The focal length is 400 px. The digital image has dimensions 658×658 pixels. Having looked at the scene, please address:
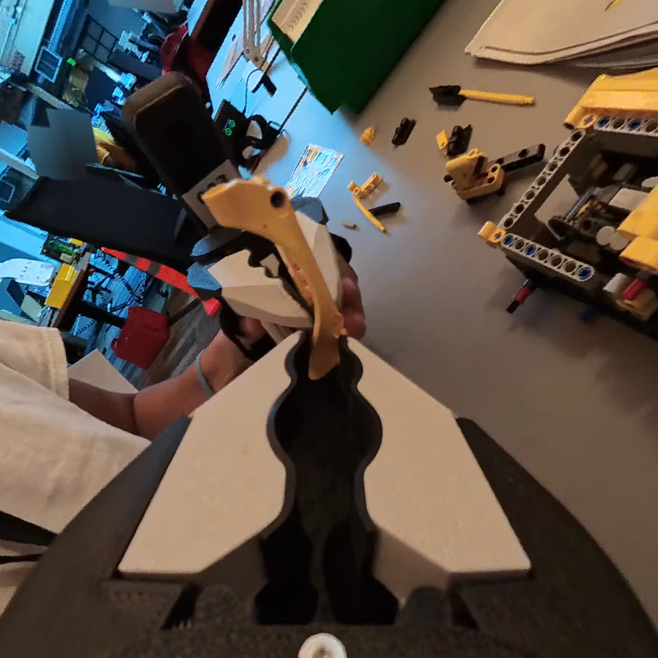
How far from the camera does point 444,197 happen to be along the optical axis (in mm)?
340

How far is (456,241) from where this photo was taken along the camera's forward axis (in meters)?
0.309

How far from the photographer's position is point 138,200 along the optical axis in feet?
4.344

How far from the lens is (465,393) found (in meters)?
0.245

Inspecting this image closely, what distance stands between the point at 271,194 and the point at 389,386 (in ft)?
0.214

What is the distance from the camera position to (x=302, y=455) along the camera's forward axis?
301 millimetres

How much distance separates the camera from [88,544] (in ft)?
0.207

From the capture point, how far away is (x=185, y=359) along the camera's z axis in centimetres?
278.3

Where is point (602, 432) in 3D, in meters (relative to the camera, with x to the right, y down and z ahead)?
(0.127, 0.050, 0.183)

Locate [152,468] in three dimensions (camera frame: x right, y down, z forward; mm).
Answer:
(-36, 29, 79)

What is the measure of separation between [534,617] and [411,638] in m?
0.019

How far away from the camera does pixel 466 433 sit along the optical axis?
88 millimetres

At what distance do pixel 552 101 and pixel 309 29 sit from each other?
0.881 ft

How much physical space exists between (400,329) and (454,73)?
25.6 centimetres

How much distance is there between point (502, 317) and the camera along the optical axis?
0.250 meters

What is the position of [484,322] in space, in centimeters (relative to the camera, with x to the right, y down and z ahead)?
(9.8, -0.1, 25.9)
